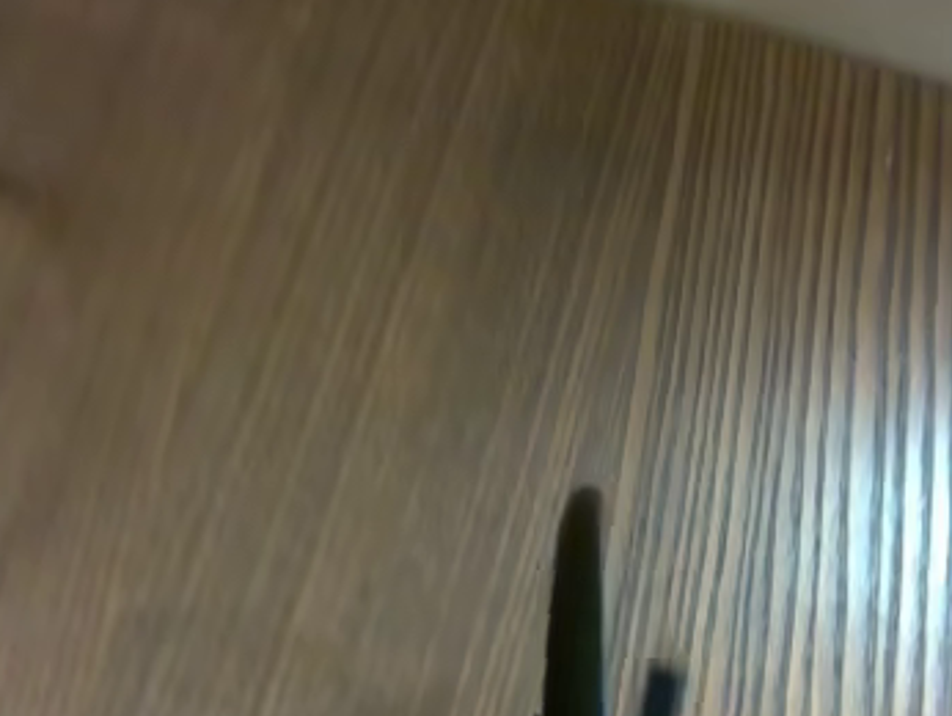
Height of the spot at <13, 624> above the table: 0 mm.
